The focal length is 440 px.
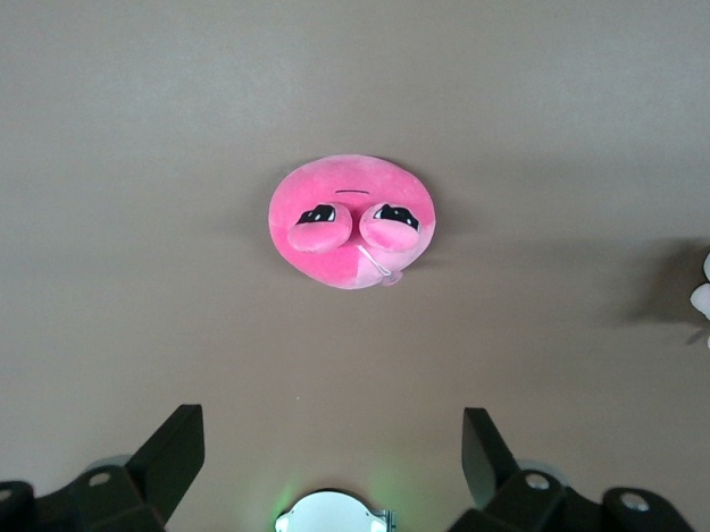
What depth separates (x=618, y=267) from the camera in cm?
57.6

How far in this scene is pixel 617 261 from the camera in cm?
57.4

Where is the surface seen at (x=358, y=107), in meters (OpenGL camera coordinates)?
(0.004, 0.195, -0.541)

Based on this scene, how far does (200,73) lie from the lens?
54.1 centimetres

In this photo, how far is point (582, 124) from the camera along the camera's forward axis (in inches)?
20.83

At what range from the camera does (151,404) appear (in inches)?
26.98

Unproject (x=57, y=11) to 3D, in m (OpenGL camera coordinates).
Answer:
(-0.358, 0.306, -0.533)

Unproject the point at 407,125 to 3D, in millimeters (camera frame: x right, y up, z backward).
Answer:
(65, 174, -543)

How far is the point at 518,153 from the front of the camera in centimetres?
54.4

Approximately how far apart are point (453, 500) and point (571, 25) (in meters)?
0.692

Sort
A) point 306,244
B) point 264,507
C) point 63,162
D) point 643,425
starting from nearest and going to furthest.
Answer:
point 306,244
point 63,162
point 643,425
point 264,507

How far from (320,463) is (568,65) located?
656 mm

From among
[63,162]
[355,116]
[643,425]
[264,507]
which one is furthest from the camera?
[264,507]

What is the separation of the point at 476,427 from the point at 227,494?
722mm

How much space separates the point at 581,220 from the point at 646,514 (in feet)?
1.762

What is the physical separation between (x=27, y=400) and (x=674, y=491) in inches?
40.33

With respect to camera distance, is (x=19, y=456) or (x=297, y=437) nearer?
(x=297, y=437)

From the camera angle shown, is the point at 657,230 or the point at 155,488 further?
the point at 657,230

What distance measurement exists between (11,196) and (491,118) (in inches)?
25.36

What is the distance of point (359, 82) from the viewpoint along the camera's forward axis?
1.746 feet

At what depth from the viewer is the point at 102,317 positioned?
647 millimetres

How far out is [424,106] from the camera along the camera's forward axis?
1.756ft

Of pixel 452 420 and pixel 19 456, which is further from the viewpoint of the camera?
pixel 19 456
